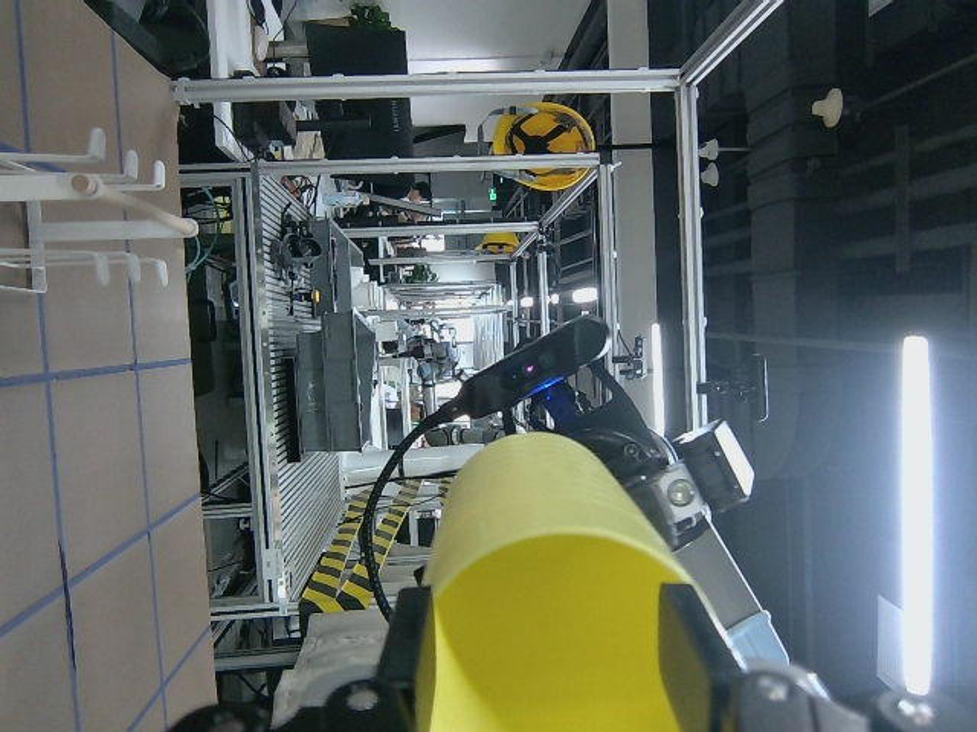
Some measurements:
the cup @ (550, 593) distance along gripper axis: 2.4 cm.
